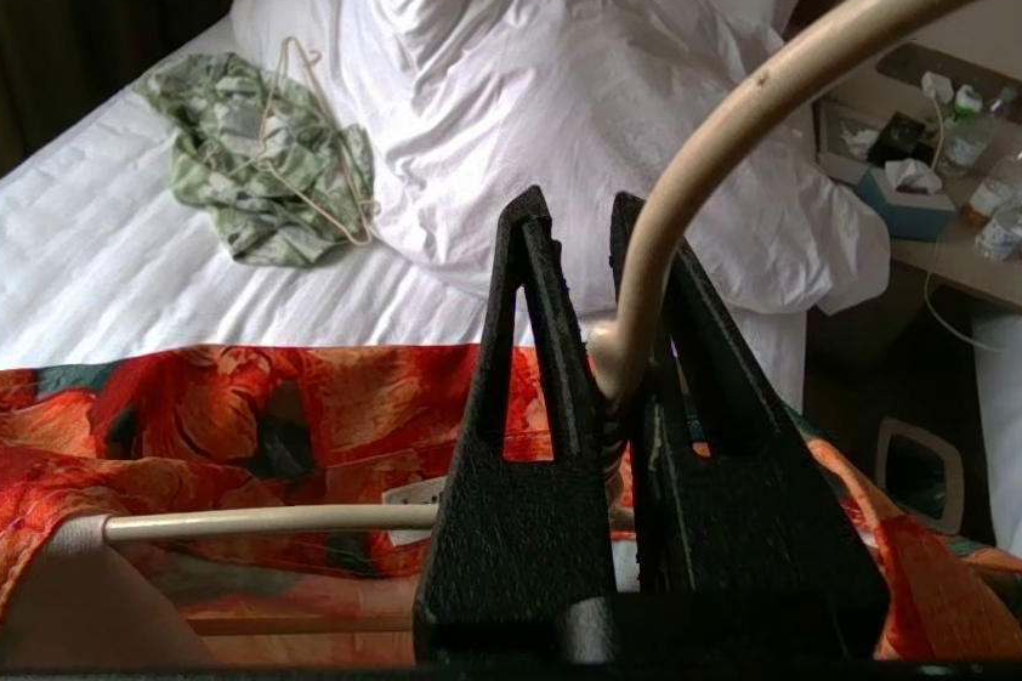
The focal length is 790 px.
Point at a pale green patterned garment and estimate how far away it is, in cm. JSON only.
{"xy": [239, 142], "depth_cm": 118.0}
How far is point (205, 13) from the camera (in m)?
2.184
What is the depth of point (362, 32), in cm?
114.8
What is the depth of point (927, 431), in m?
1.501
